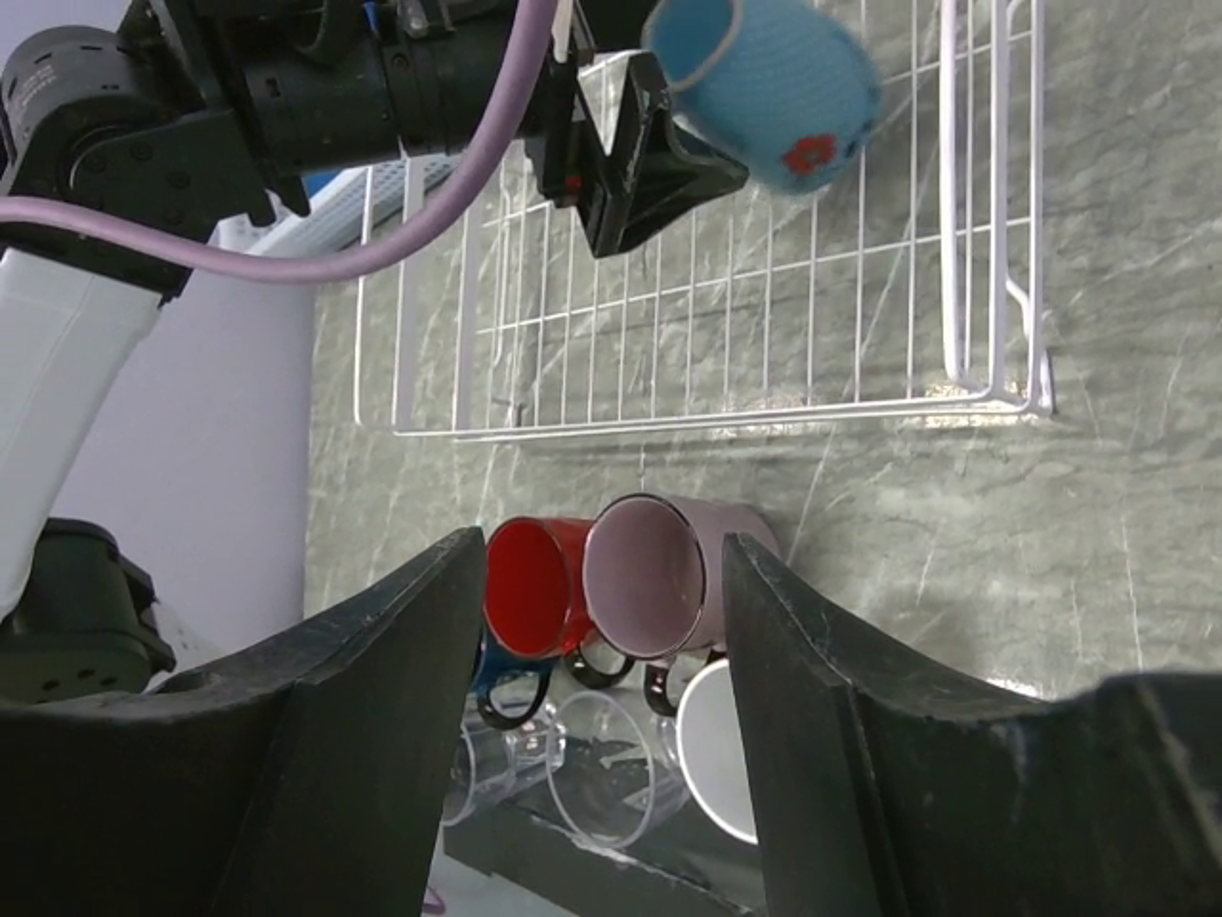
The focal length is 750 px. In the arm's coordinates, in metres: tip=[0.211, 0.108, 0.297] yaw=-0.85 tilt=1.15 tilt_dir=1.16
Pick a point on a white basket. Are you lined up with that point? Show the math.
White basket: pixel (884, 297)
Where the gripper would land if it went straight down: (1029, 537)
Offset right in the image ≈ -0.067 m
Offset up in the image ≈ 0.132 m
Image right, in the arm's axes = (cos(yaw), sin(yaw)) = (cos(-0.85), sin(-0.85)) = (0.660, -0.751)
Image up, in the arm's axes = (-sin(yaw), cos(yaw)) = (0.751, 0.660)
Move = offset right × image right + offset up × image up = -0.067 × (0.660, -0.751) + 0.132 × (0.751, 0.660) = (0.055, 0.137) m
Target = tip + move = (0.211, 0.108) + (0.055, 0.137) = (0.266, 0.245) m
Length of the move = √(0.055² + 0.137²) = 0.148 m
Lined up (within 0.02 m)? 0.148 ≥ 0.02, so no
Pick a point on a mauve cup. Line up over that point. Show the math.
Mauve cup: pixel (652, 572)
Where the gripper would land if it went straight down: (1029, 537)
Offset right in the image ≈ -0.201 m
Offset up in the image ≈ -0.023 m
Image right, in the arm's axes = (cos(yaw), sin(yaw)) = (cos(-0.85), sin(-0.85)) = (0.660, -0.751)
Image up, in the arm's axes = (-sin(yaw), cos(yaw)) = (0.751, 0.660)
Move = offset right × image right + offset up × image up = -0.201 × (0.660, -0.751) + (-0.023) × (0.751, 0.660) = (-0.150, 0.136) m
Target = tip + move = (0.211, 0.108) + (-0.150, 0.136) = (0.061, 0.244) m
Length of the move = √((-0.150)² + 0.136²) = 0.202 m
Lined up already (within 0.02 m)? 0.202 ≥ 0.02, so no
